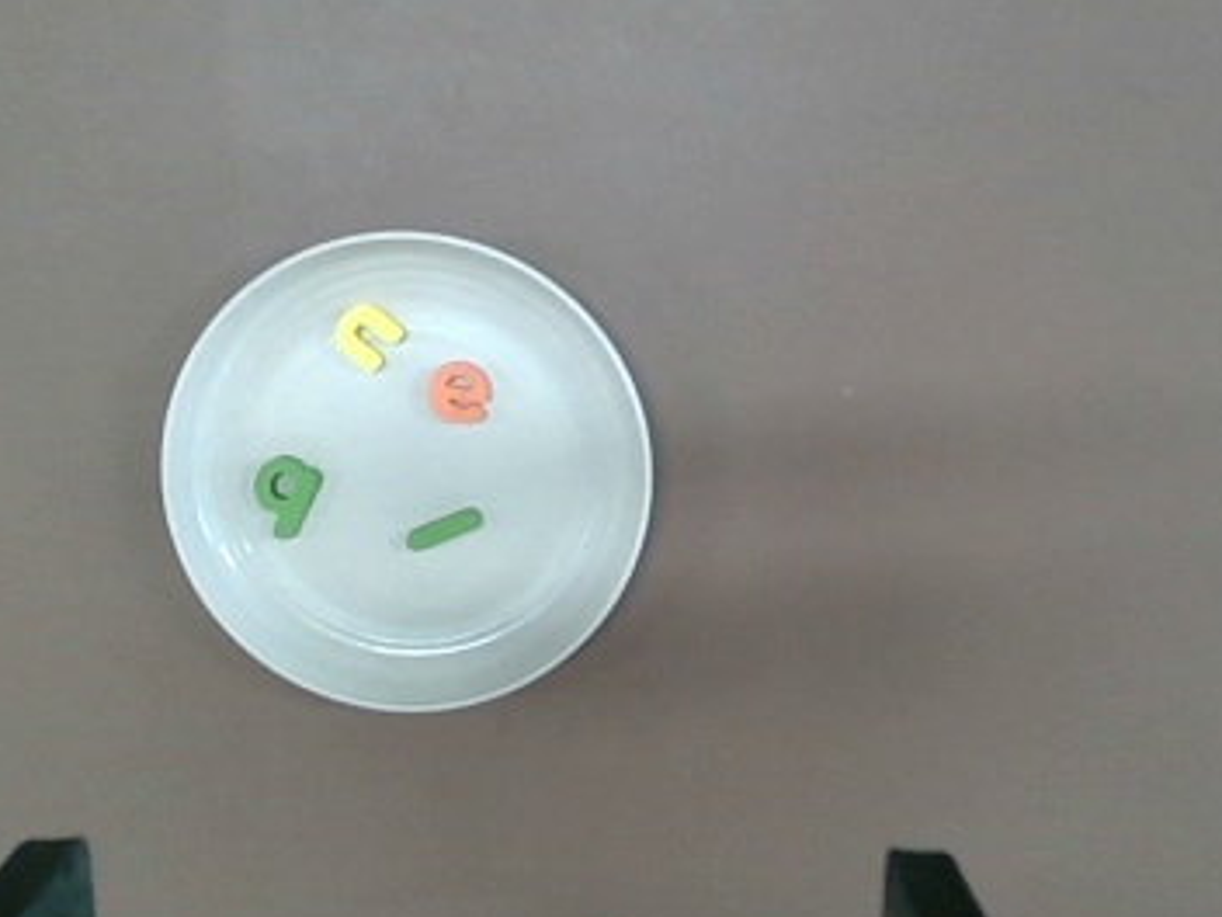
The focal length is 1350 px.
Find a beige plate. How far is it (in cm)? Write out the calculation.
Location: (574, 488)
Endpoints: (161, 472), (654, 472)
Apparent span = 654 - 161 = 493 px
Real span: about 20.0 cm
Depth = focal length * real span / apparent span = 1350 * 20.0 / 493 = 54.8 cm
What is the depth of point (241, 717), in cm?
58.1
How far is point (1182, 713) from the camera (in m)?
0.57
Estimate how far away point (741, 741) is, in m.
0.58
